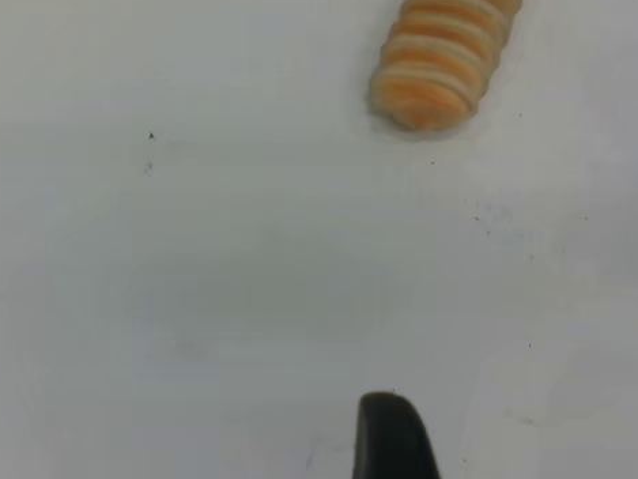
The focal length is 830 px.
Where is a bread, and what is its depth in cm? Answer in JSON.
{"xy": [449, 29], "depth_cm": 44.8}
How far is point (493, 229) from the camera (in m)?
0.445
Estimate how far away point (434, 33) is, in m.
0.450
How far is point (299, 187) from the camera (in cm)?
46.6
